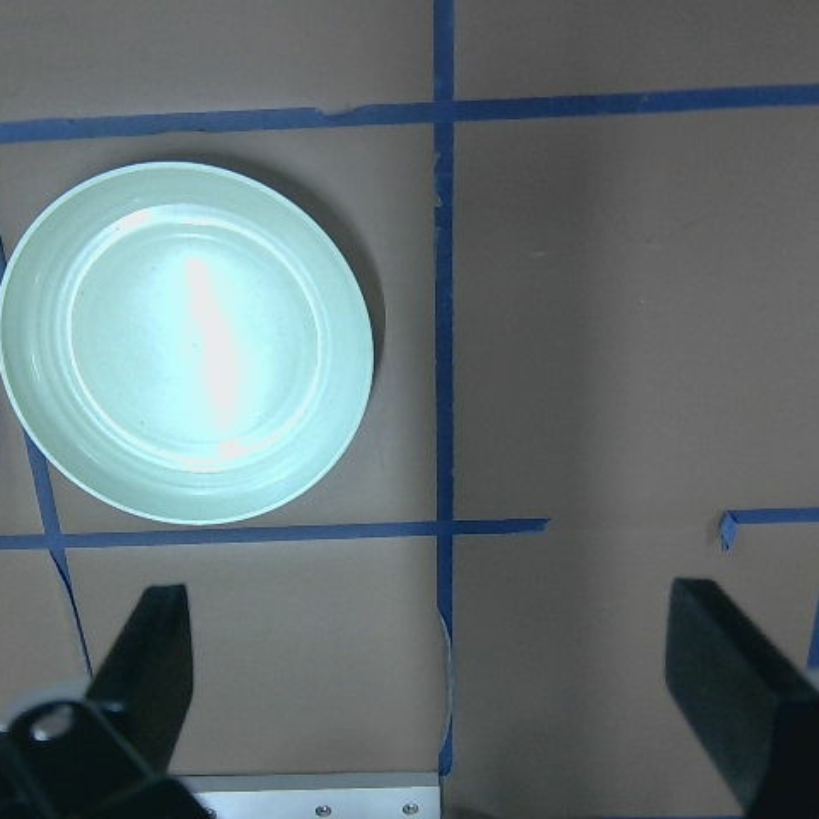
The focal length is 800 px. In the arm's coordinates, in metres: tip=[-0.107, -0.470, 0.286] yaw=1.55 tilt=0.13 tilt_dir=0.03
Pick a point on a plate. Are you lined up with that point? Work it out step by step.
Plate: pixel (183, 333)
Spot straight below the gripper: (398, 301)
Offset right in the picture: about -0.117 m
Offset up in the picture: about -0.015 m
Picture right, in the arm's axes = (cos(yaw), sin(yaw)) = (cos(1.55), sin(1.55)) = (0.021, 1.000)
Picture up, in the arm's axes = (-sin(yaw), cos(yaw)) = (-1.000, 0.021)
Move = offset right * picture right + offset up * picture up = -0.117 * (0.021, 1.000) + (-0.015) * (-1.000, 0.021) = (0.013, -0.117) m
Target = tip + move = (-0.107, -0.470) + (0.013, -0.117) = (-0.094, -0.587) m
Length of the move = sqrt(0.013^2 + (-0.117)^2) = 0.118 m
Lined up (within 0.02 m)? 0.118 >= 0.02, so no
